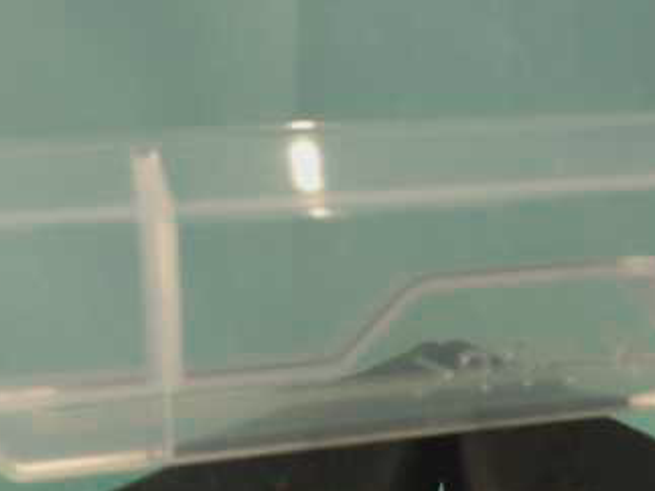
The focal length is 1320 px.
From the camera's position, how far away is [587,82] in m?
0.308

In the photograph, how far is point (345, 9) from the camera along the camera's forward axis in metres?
0.298

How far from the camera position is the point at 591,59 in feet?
1.006

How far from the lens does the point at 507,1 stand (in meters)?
0.301

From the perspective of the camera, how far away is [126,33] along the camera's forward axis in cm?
29.4

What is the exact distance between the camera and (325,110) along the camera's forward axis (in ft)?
0.999
